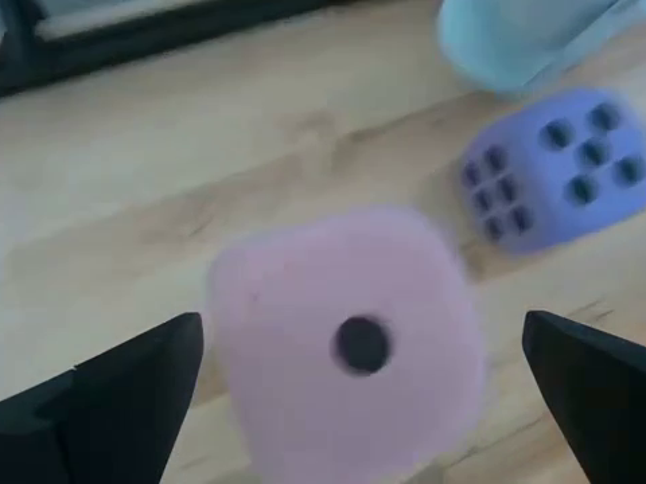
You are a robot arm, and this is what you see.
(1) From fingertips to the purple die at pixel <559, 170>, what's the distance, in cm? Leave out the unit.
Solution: 17.9
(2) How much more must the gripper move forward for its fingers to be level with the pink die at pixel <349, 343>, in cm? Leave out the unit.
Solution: 1.0
